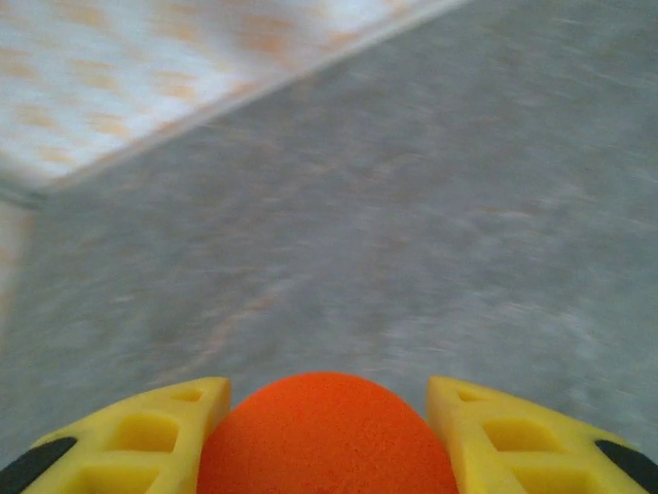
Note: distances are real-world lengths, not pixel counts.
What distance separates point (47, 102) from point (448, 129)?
1.732 feet

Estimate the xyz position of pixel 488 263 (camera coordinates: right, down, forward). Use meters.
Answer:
(0.109, 0.014, 0.280)

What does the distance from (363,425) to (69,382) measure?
533 millimetres

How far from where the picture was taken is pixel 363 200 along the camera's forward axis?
35.1cm

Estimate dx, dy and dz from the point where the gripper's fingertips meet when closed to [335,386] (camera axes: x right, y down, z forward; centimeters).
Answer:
(0.0, -0.5, -0.9)

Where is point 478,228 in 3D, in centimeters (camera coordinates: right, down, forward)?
(10.6, -1.1, 29.2)

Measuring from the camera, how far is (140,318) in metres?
0.451

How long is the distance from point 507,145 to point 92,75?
0.489 meters

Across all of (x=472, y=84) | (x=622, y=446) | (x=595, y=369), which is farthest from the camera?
(x=472, y=84)

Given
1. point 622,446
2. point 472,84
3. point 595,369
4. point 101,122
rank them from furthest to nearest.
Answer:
point 101,122 → point 472,84 → point 595,369 → point 622,446

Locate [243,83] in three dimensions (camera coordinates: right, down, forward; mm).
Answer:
(-114, -202, 507)

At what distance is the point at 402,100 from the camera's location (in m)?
0.365

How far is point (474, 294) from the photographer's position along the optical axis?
279 millimetres

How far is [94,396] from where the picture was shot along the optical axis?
448mm

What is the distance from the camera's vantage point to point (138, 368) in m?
0.425

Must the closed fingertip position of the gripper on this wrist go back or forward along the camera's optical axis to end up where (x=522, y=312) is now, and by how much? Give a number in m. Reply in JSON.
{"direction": "forward", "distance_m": 0.167}

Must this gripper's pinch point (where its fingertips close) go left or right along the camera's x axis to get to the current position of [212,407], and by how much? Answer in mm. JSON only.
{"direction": "left", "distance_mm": 23}

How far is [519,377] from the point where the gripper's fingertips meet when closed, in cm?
20.0

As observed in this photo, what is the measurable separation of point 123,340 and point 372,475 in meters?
0.458

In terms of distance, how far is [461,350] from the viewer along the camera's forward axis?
271 millimetres

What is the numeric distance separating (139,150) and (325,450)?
599mm

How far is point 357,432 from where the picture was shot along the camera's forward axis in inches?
3.03

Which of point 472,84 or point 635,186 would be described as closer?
point 635,186

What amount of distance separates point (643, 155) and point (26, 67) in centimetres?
63.2

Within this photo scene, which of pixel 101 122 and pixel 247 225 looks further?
pixel 101 122

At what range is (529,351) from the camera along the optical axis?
250mm
